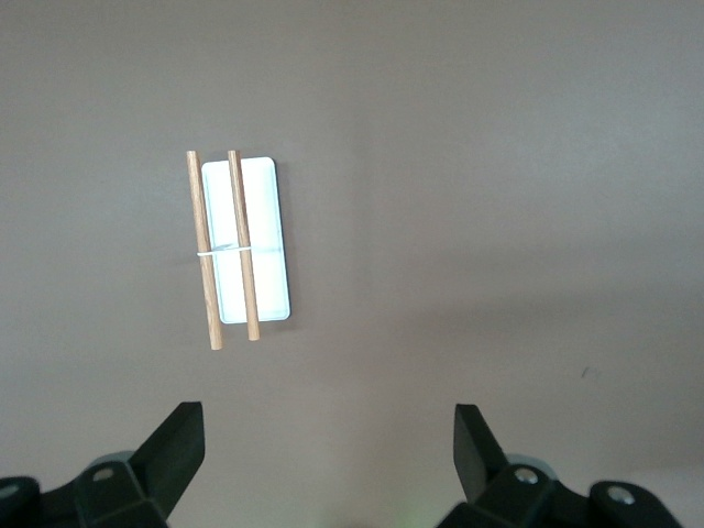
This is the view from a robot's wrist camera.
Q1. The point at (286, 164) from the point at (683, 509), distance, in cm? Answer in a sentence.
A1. The actual distance between the point at (286, 164) and the point at (683, 509) is close to 82.6 centimeters.

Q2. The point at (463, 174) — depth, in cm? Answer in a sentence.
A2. The picture puts the point at (463, 174) at a depth of 62.4 centimeters.

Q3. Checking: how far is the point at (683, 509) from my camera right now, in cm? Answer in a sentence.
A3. Seen from the camera, the point at (683, 509) lies at a depth of 67.8 centimeters.

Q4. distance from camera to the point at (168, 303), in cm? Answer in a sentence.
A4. From where the picture was taken, the point at (168, 303) is about 65.1 centimeters away.

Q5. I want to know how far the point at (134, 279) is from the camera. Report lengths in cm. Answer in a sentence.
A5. From the lens, the point at (134, 279) is about 64.8 centimeters away.

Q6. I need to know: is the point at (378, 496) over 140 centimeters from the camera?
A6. No.

